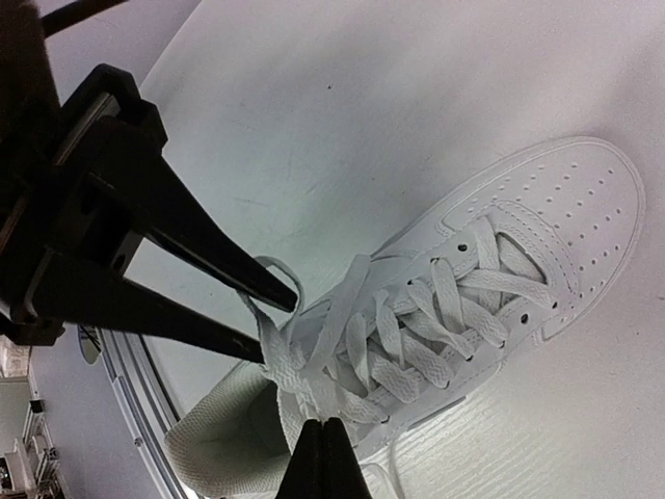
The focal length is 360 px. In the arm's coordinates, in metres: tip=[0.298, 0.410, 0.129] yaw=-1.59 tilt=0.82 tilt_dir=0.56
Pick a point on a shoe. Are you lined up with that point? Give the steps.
Shoe: pixel (523, 248)
Spot straight below the gripper: (367, 410)
Gap right in the image ~ 0.055 m
Gap up in the image ~ 0.057 m
Image right, in the arm's axes = (cos(yaw), sin(yaw)) = (cos(-1.59), sin(-1.59)) = (-0.019, -1.000)
Image up, in the arm's axes = (-sin(yaw), cos(yaw)) = (1.000, -0.019)
Move = gap right * image right + gap up * image up = 0.055 * (-0.019, -1.000) + 0.057 * (1.000, -0.019) = (0.056, -0.056) m
Target = tip + move = (0.298, 0.410) + (0.056, -0.056) = (0.354, 0.354) m
Distance to move = sqrt(0.056**2 + (-0.056)**2) = 0.079 m
Lined up (within 0.02 m)? 0.079 >= 0.02, so no
